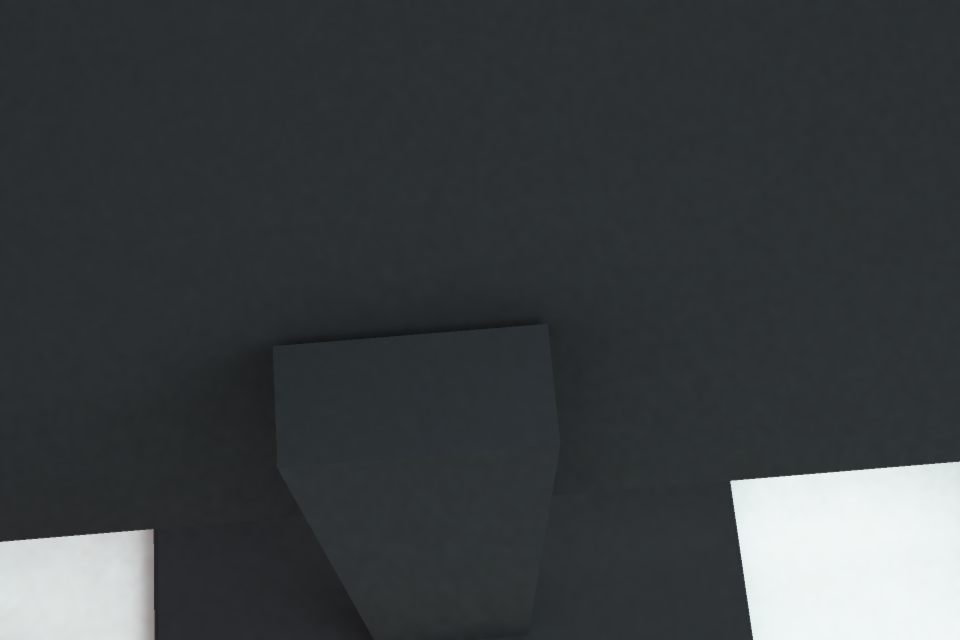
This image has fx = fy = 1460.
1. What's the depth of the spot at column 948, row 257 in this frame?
28.1 centimeters
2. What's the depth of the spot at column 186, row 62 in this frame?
19.0 centimeters
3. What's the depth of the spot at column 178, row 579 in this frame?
54.6 centimeters
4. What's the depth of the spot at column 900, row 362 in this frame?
34.4 centimeters
